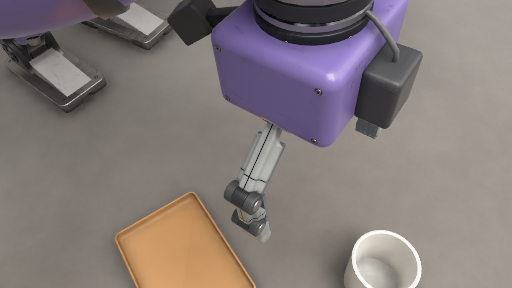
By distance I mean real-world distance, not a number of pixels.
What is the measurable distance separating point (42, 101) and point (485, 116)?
0.80 m

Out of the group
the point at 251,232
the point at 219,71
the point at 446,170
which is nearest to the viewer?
the point at 219,71

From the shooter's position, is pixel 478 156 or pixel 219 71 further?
pixel 478 156

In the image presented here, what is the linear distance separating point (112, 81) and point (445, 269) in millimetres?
651

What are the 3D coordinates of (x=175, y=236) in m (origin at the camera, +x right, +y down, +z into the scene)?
(-0.116, 0.133, 0.548)

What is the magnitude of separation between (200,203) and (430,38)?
0.57 m

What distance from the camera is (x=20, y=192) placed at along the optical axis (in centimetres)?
60.7

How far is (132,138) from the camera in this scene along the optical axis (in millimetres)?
661

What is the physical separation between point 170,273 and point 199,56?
44.0 cm

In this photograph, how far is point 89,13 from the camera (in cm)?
14.0

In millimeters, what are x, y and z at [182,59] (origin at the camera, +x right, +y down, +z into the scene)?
(-149, -172, 775)

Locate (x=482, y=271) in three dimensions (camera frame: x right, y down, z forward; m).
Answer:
(0.298, 0.168, 0.502)

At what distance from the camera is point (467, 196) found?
1.857 ft

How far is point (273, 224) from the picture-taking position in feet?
1.82

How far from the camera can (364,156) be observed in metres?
0.62

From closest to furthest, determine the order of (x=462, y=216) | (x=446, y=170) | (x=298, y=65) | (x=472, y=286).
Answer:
1. (x=298, y=65)
2. (x=472, y=286)
3. (x=462, y=216)
4. (x=446, y=170)

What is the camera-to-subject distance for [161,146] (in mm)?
648

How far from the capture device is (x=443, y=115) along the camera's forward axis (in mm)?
658

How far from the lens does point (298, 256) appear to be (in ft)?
1.72

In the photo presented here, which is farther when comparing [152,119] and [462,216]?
[152,119]

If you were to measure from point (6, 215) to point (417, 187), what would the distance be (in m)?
0.63

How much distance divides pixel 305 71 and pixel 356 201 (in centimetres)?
42.7

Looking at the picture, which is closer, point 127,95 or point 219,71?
point 219,71
